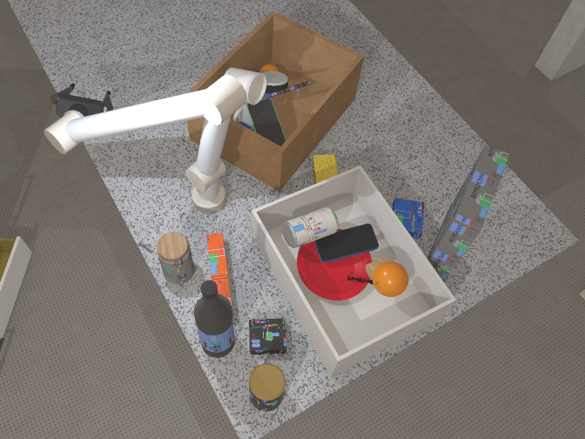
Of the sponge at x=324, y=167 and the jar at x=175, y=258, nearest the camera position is the jar.
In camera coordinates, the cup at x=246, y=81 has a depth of one hundred forty-four centimetres.
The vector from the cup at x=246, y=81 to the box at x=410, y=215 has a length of fifty-four centimetres.
